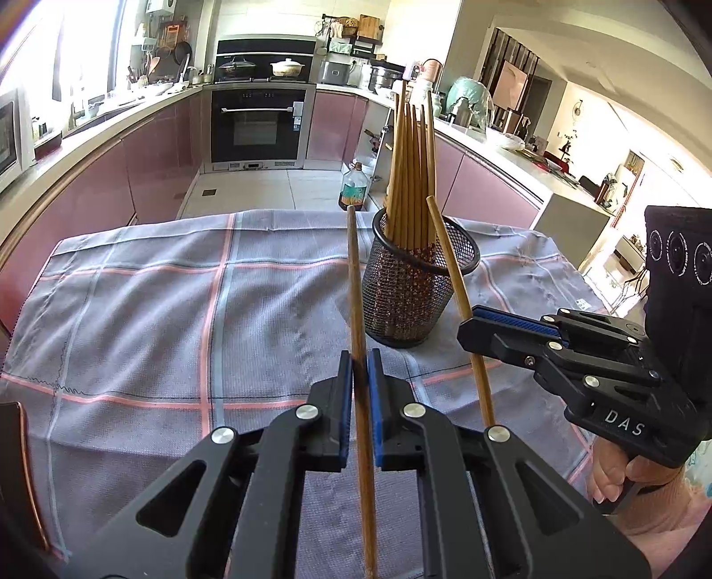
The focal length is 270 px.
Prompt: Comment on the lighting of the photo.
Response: Bright, with an overexposed window at left

Prompt: Camera-wise, the point at x=355, y=187 or the spot at pixel x=427, y=501, which is closer? Answer in a sentence.
Response: It looks like the spot at pixel x=427, y=501 is nearer.

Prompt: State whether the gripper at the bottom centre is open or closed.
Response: Closed around a thin stick

Prompt: How far does the camera sit from the spot at pixel x=345, y=65? Tell me briefly.
Response: 1.740 metres or so.

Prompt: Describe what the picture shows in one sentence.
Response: A gripper holds a thin wooden stick over a table with a checked grey-blue cloth and a black mesh cup of sticks, while a second gripper held by a hand is at the right and a kitchen with pink cabinets is in the background.

